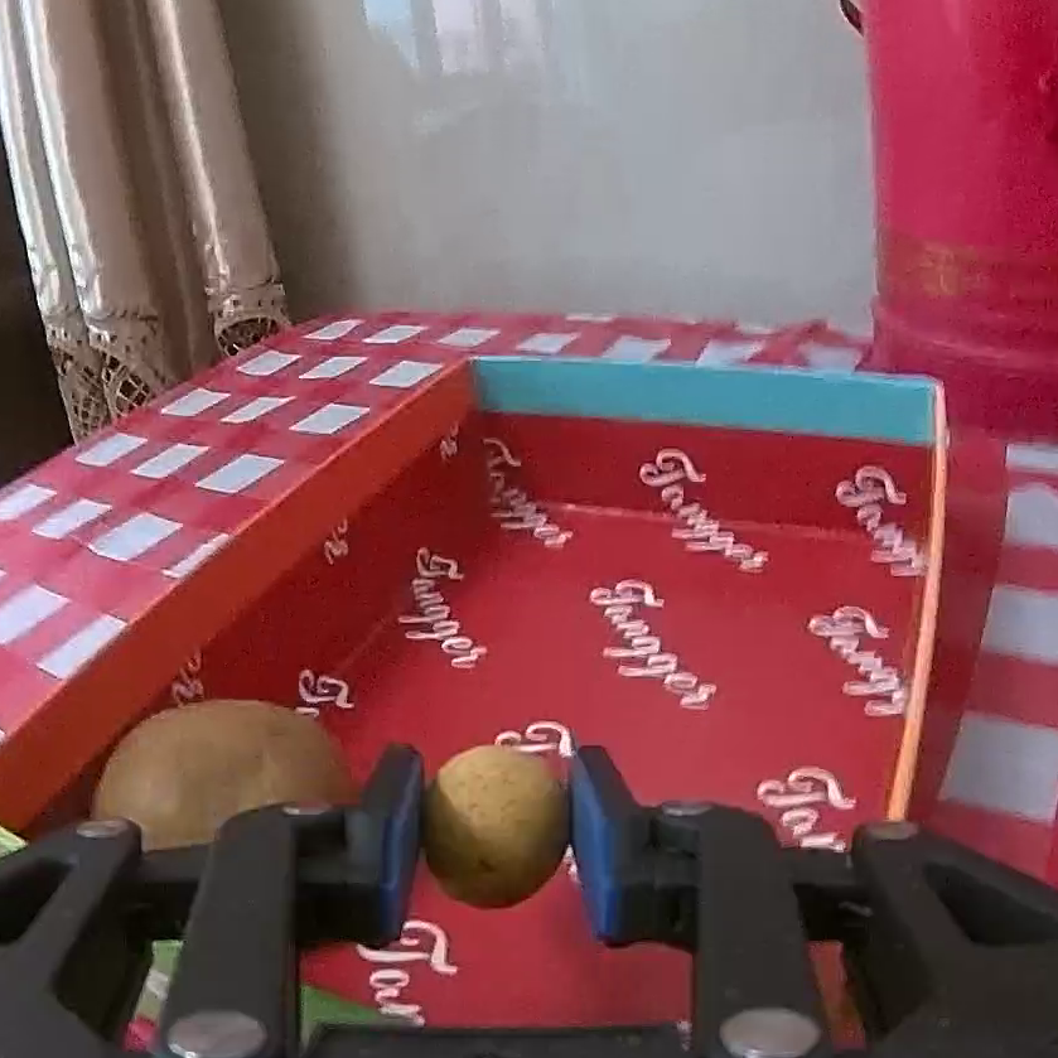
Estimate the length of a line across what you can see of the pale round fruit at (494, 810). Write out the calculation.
True size: about 2.3 cm
Edge pixels: (494, 745), (494, 907)
Size in the image = 907 - 745 = 162 px
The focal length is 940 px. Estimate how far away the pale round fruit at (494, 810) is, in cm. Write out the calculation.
Distance = focal length * true size / size in the image = 940 * 2.3 / 162 = 13.3 cm
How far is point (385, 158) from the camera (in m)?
0.620
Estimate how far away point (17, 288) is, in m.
0.693
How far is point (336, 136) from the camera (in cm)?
63.3
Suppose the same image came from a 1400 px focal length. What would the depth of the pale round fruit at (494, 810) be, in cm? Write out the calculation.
Distance = focal length * true size / size in the image = 1400 * 2.3 / 162 = 19.9 cm
